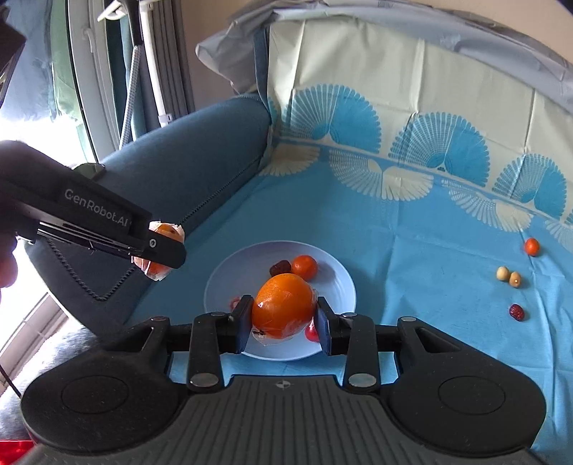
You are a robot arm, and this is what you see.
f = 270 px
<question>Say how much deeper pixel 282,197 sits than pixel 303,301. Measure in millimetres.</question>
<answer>413 mm</answer>
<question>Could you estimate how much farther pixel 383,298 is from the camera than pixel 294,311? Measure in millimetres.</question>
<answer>226 mm</answer>
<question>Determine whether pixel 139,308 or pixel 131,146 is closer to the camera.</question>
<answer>pixel 139,308</answer>
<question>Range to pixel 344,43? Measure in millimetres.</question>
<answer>505 mm</answer>
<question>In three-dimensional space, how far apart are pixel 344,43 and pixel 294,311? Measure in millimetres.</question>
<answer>650 mm</answer>
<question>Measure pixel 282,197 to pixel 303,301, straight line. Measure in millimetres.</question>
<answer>429 mm</answer>
